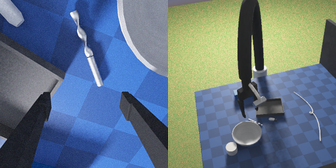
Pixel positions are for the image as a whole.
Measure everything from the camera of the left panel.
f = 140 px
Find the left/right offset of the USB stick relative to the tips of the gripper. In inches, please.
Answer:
2.6 in to the left, approximately.
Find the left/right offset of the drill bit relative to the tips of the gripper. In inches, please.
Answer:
0.1 in to the right, approximately.
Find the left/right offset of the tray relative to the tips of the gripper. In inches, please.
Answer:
3.5 in to the left, approximately.
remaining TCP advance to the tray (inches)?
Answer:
1.2 in.
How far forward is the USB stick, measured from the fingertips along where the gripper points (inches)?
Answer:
Still 0.9 in.
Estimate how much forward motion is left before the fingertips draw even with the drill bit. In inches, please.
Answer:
The drill bit is 1.0 in ahead.
